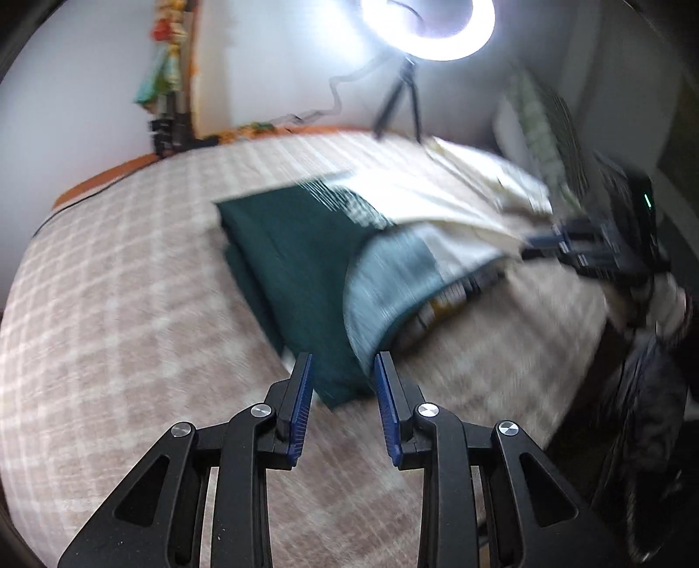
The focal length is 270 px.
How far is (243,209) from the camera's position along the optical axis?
22.5 cm

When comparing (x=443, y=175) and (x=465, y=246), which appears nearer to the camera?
(x=465, y=246)

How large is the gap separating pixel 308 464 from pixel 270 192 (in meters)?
0.228

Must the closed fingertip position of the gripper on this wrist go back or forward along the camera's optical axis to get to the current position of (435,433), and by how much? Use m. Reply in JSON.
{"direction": "back", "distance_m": 0.064}

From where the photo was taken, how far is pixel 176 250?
20.3 centimetres

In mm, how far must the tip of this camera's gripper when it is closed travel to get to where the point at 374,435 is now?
52

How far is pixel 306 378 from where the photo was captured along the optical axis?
9.9 cm

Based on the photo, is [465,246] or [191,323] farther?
[465,246]

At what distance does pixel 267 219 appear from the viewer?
22.0 centimetres

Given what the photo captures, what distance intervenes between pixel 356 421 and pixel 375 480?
0.038 metres

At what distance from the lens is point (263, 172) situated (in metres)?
0.311

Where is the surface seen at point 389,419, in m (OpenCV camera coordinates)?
(0.015, 0.042, 0.080)

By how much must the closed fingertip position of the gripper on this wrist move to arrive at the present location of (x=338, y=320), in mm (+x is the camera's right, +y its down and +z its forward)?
(-3, -15, 41)

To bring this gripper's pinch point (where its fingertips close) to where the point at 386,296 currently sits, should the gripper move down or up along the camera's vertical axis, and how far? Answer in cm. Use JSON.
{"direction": "up", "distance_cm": 3.1}

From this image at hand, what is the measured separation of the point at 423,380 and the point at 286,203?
0.187 m

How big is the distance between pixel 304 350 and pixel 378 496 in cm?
9.8

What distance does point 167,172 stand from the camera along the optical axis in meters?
0.294

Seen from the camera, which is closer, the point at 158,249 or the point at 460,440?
the point at 460,440

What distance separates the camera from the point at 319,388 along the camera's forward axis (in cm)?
14.8

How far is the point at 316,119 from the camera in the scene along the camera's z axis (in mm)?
481

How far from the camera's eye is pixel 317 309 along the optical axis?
0.574ft

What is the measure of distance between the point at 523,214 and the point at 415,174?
204mm

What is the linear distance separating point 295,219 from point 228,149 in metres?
0.255

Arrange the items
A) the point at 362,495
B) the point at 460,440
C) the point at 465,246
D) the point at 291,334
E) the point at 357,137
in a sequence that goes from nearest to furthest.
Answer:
the point at 460,440 → the point at 362,495 → the point at 291,334 → the point at 465,246 → the point at 357,137

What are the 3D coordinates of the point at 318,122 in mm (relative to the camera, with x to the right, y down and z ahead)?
(-53, -356, 490)

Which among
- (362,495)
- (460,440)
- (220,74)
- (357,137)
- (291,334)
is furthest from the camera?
(357,137)

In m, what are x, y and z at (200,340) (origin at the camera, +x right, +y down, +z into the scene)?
(-0.094, 0.033, 0.157)
